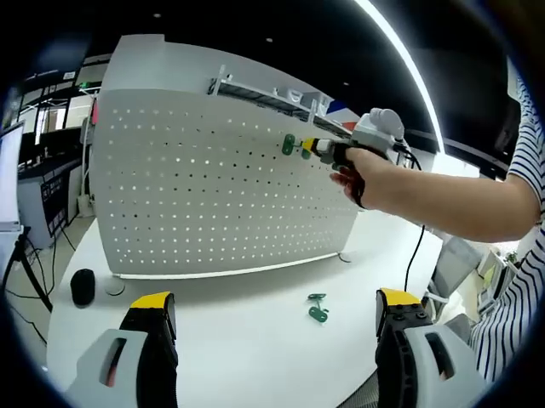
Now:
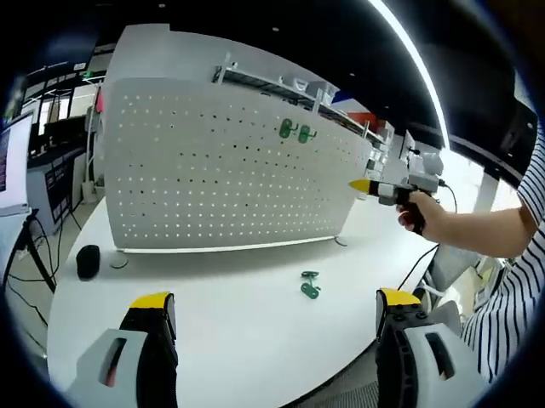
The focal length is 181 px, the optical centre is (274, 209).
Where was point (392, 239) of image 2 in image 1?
[394, 249]
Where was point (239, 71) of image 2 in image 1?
[234, 83]
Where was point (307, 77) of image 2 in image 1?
[302, 89]
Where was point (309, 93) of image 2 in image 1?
[304, 105]
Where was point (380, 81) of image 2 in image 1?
[374, 89]
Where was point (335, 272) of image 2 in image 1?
[342, 291]
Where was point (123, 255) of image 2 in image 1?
[120, 281]
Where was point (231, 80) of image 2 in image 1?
[226, 92]
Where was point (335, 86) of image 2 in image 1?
[330, 96]
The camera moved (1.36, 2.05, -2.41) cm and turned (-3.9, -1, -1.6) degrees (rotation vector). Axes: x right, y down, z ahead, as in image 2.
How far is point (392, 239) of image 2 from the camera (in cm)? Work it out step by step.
Match in image 1: (394, 249)
Lens distortion: too large to triangulate
Estimated depth ~ 76.9 cm
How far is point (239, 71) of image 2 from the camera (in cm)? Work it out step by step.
Match in image 1: (234, 83)
Lens distortion: too large to triangulate
Estimated depth ~ 174.7 cm
